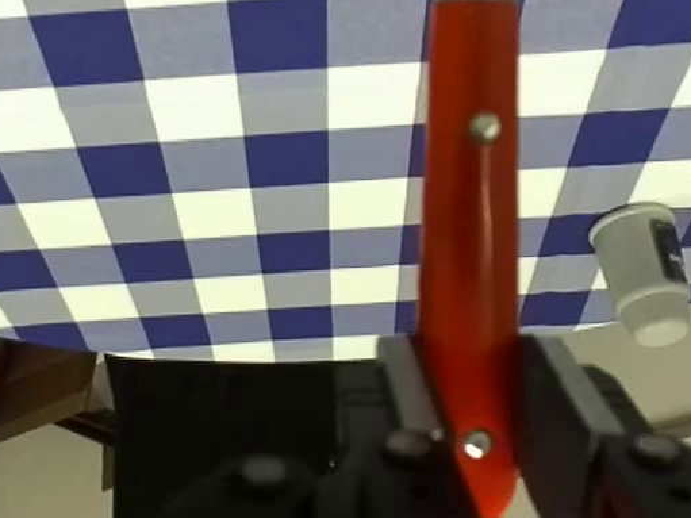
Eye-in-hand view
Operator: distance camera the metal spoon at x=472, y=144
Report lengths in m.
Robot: approximately 0.156m
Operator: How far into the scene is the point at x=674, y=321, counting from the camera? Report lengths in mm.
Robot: approximately 534mm
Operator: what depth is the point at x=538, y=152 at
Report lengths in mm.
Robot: approximately 502mm
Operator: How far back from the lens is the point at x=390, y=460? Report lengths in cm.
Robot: approximately 12.7cm
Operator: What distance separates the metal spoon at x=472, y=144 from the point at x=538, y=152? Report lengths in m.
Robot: approximately 0.355m
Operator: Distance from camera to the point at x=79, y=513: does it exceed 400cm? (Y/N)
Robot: N
